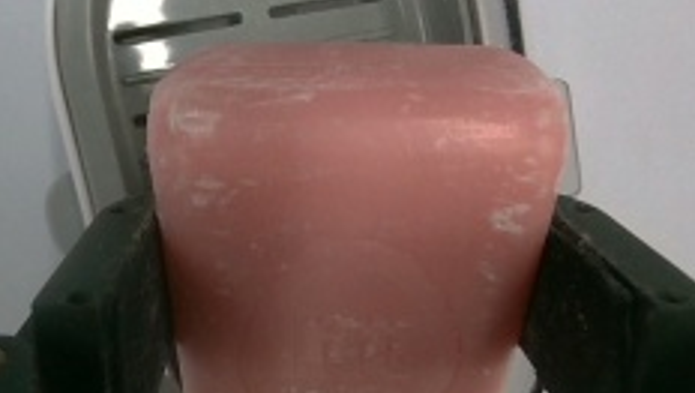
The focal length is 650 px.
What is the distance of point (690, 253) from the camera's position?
19.5cm

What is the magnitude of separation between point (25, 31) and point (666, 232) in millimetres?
182

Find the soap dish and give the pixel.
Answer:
[94, 16]

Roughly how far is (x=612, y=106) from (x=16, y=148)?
159 millimetres

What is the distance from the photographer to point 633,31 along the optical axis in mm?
185

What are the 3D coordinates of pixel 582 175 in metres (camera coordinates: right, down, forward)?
(0.065, -0.006, 0.186)

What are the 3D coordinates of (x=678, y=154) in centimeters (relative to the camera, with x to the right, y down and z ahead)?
(9.2, -1.2, 19.1)

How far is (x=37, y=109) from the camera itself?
158 mm

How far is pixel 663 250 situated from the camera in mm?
193

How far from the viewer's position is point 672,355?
0.069 m

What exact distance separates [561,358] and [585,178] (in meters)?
0.113

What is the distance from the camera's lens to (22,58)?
0.513 feet

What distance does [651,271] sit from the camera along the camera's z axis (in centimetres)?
7.4

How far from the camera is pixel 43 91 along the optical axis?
0.519 ft
